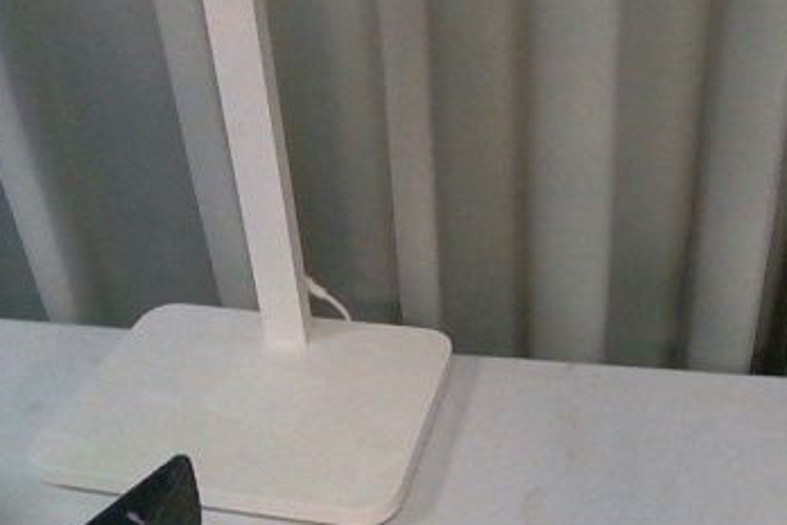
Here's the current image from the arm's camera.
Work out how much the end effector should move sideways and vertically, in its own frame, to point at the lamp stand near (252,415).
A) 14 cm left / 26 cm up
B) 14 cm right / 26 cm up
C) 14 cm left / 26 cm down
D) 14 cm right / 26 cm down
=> C) 14 cm left / 26 cm down
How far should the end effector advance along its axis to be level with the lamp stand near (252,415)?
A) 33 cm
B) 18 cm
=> A) 33 cm
